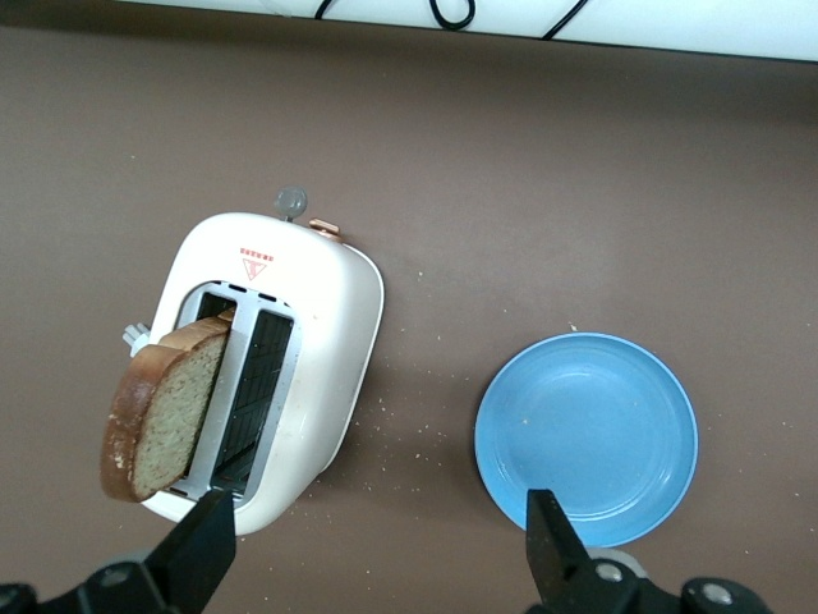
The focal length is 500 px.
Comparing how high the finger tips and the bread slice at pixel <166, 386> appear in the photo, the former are lower.
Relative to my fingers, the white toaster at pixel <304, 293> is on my left.
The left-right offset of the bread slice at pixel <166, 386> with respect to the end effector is 130 mm left.
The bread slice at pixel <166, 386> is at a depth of 279 mm.
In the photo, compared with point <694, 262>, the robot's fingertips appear lower.
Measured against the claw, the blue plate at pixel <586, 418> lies right.
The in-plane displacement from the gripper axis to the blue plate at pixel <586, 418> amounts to 173 mm right and 64 mm down.
